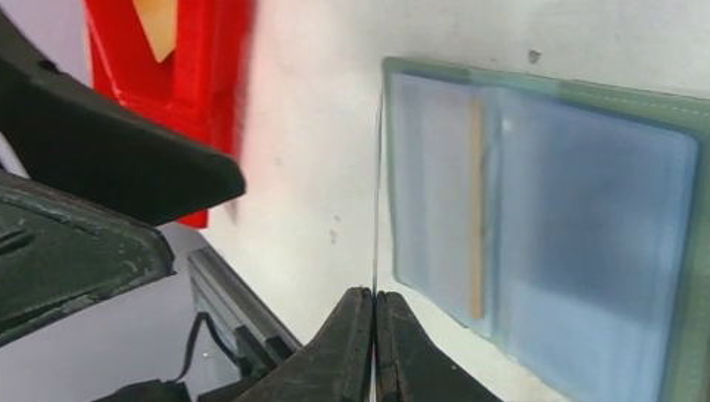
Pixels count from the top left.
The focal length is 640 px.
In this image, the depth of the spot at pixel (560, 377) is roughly 21 cm.
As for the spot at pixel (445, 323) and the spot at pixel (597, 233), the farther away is the spot at pixel (445, 323).
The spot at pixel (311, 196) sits 40 cm from the camera.
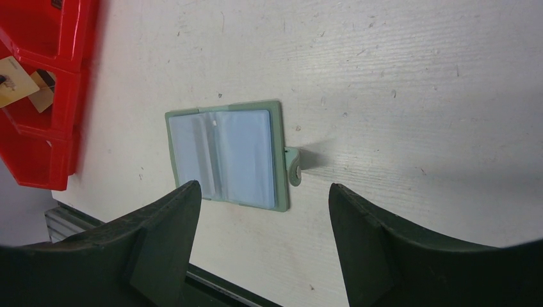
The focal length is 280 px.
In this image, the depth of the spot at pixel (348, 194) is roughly 12 cm.
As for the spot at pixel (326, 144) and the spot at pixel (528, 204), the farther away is the spot at pixel (326, 144).
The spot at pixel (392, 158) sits 21 cm from the camera.
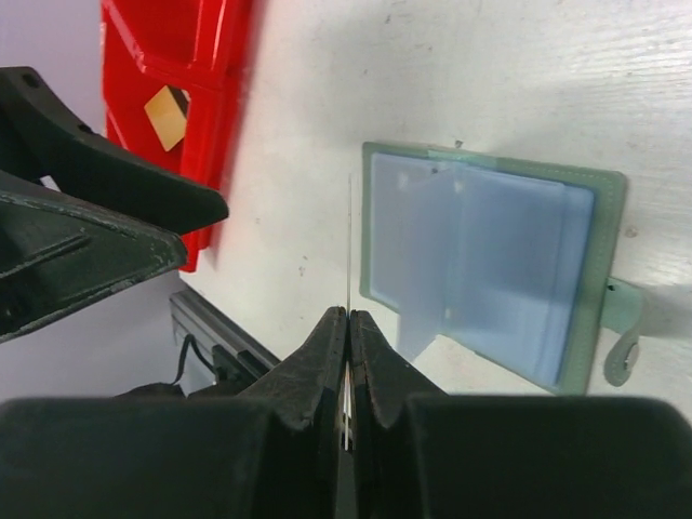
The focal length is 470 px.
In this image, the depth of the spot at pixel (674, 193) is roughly 17 cm.
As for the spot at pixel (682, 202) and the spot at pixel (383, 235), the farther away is the spot at pixel (383, 235).
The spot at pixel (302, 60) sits 34 cm from the camera.
